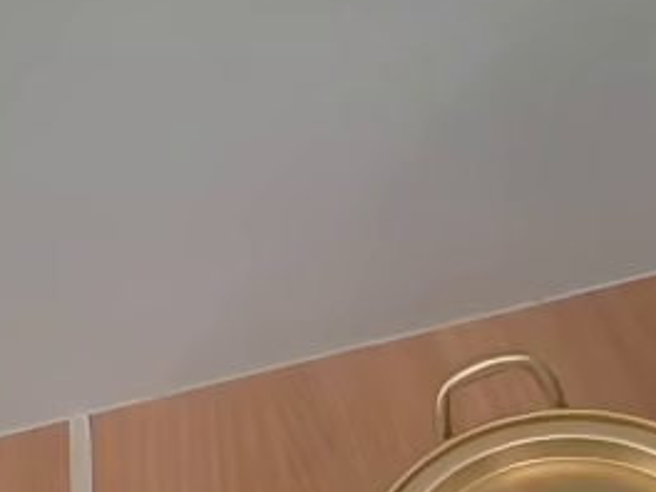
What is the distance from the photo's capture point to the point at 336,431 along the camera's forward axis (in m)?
0.49

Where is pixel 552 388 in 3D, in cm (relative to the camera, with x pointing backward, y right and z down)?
(-39.4, 9.3, 5.9)

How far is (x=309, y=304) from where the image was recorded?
0.50 metres

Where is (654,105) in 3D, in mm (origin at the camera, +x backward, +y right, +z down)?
(-444, 148, -63)

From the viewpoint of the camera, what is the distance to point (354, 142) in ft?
1.42

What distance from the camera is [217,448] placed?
19.67 inches

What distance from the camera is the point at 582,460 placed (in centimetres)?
37.7

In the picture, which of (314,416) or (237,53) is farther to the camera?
(314,416)

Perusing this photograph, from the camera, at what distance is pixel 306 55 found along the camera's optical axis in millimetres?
398

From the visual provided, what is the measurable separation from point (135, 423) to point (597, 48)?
302 millimetres

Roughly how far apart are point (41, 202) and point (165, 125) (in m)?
0.07

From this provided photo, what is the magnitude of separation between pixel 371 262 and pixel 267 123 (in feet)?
0.34

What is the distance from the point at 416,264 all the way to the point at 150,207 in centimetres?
13.7

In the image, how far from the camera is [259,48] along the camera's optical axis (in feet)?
1.29

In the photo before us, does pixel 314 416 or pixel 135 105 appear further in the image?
pixel 314 416

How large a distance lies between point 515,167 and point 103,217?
0.623 ft

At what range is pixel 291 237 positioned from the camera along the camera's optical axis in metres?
0.47

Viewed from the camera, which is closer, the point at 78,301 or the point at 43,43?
the point at 43,43

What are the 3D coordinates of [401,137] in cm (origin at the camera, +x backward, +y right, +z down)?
(-43.4, 3.2, -4.6)

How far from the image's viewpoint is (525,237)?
1.607 ft

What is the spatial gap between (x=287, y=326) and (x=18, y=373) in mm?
142
